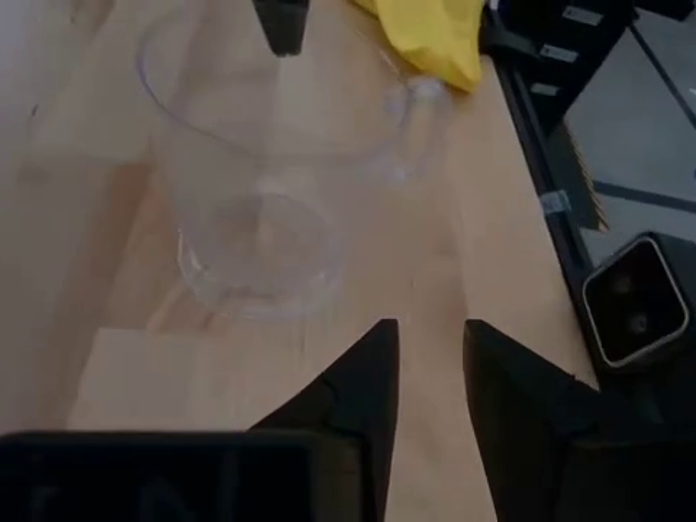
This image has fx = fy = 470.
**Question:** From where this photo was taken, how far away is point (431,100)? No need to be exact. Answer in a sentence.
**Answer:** In this image, the depth of point (431,100) is roughly 29 cm.

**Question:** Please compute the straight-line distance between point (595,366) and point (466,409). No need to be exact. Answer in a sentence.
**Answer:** In the real scene, point (595,366) and point (466,409) are separated by 6 cm, point to point.

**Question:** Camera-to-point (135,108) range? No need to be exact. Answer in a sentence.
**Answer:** The distance from the camera to point (135,108) is 23 cm.

